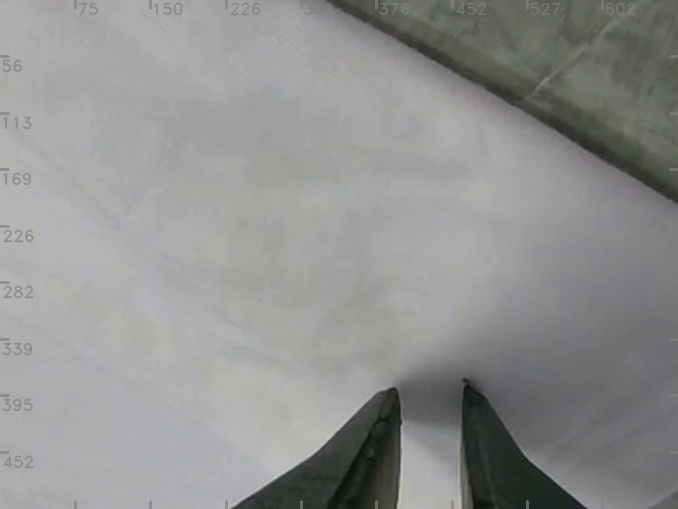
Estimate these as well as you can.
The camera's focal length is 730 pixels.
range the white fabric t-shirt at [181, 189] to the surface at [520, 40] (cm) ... 7.4
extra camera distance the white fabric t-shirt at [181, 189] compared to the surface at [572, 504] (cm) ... 6.5
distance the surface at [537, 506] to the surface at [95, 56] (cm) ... 10.7
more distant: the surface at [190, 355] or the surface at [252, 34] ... surface at [190, 355]
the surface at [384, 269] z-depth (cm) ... 14.1
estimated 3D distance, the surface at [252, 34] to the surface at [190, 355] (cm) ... 8.7
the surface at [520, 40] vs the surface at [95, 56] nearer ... surface at [520, 40]
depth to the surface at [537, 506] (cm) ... 8.3
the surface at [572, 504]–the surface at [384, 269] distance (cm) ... 6.6
